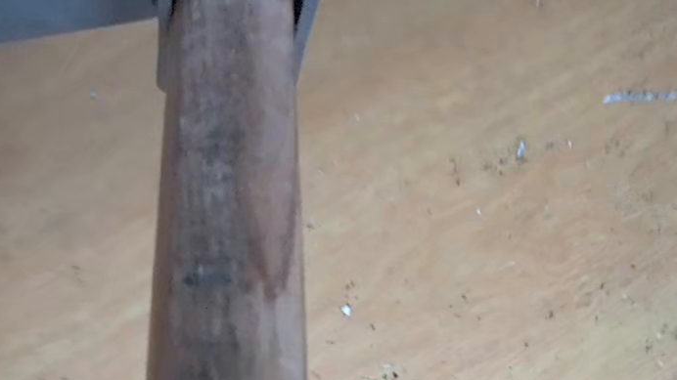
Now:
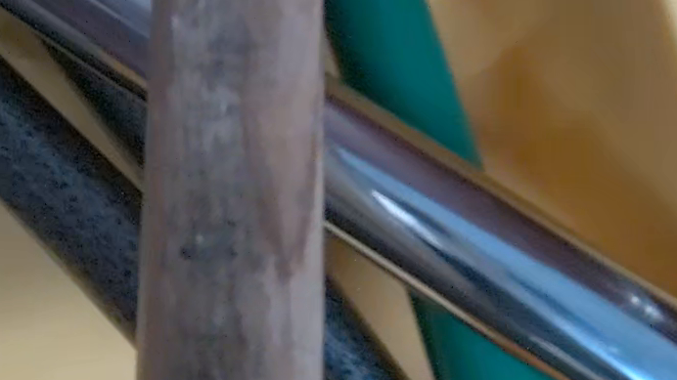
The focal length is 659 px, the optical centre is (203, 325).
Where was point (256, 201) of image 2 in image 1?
moved
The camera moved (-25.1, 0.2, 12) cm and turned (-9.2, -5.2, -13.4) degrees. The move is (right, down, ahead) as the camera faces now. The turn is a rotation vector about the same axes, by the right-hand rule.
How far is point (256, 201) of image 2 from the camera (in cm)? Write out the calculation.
Match in image 1: it moved, so can't triangulate
Depth by eye ≈ 8.1 cm
